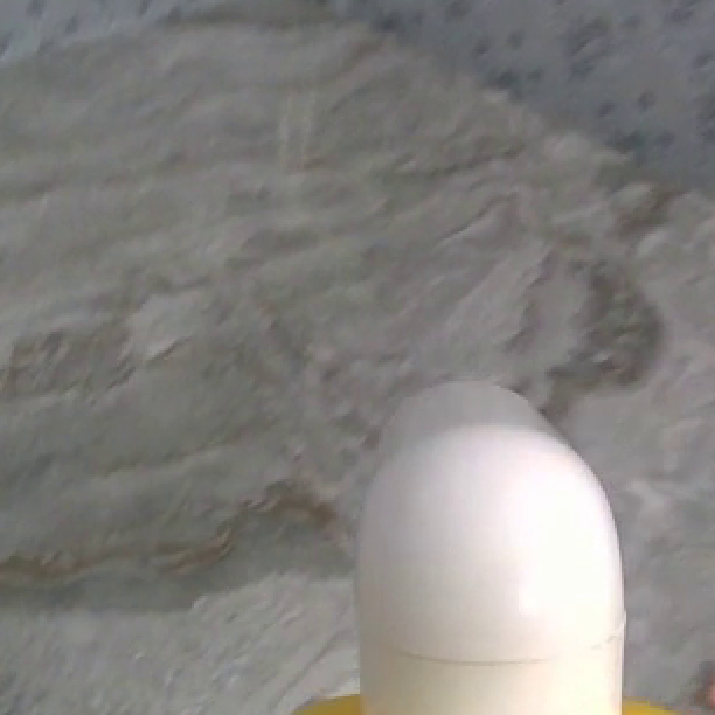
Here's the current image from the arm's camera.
**The lid at pixel (487, 526) less wide than 5cm?**
yes

**What's the camera depth reading for the lid at pixel (487, 526) (cm)? Tell me briefly.**
Roughly 6.6cm.

